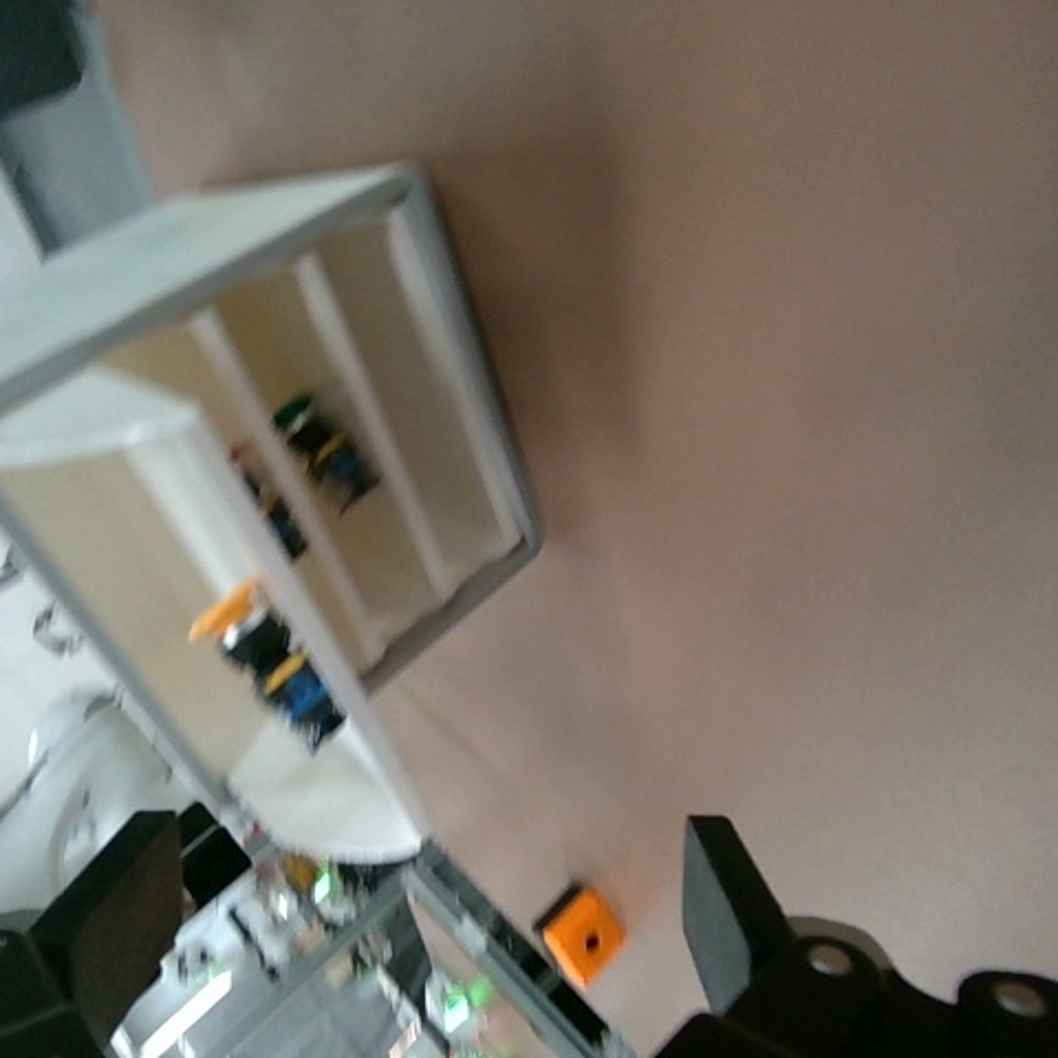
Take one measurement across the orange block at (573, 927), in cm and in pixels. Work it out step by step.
True size: about 9.5 cm
Opposite edges: (554, 908), (607, 961)
Size in the image = sqrt((607 - 554)^2 + (961 - 908)^2) = 75 px
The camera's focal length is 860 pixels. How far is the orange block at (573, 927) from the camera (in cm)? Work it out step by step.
Depth = focal length * true size / size in the image = 860 * 9.5 / 75 = 108.9 cm
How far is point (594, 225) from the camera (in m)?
0.416
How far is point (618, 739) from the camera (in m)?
0.731
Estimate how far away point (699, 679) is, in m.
0.579
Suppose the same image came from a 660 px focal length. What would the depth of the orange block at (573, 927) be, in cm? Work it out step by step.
Depth = focal length * true size / size in the image = 660 * 9.5 / 75 = 83.6 cm
